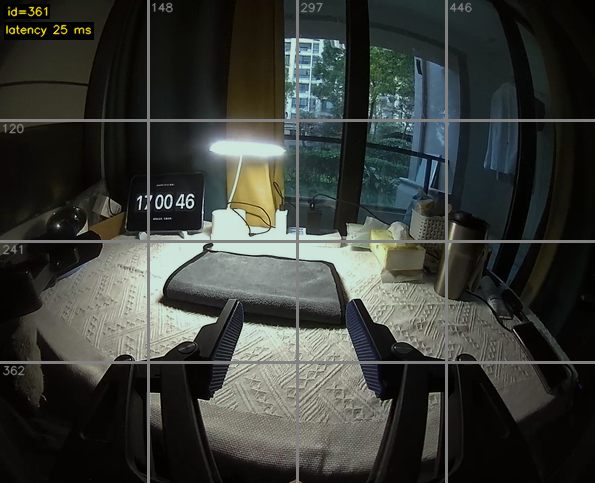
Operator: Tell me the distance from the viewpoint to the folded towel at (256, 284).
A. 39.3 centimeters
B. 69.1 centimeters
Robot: A
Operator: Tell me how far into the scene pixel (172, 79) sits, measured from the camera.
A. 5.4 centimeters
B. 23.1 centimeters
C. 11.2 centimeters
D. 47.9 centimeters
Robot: D
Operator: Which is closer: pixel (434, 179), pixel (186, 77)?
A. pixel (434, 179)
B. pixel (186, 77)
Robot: B
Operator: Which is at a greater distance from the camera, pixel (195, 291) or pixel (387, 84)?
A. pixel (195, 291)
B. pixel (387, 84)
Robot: B
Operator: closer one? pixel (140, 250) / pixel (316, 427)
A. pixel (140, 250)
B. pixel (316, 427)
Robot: B
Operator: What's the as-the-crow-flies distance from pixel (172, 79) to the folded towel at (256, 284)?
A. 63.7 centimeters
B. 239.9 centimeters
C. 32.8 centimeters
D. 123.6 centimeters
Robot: A
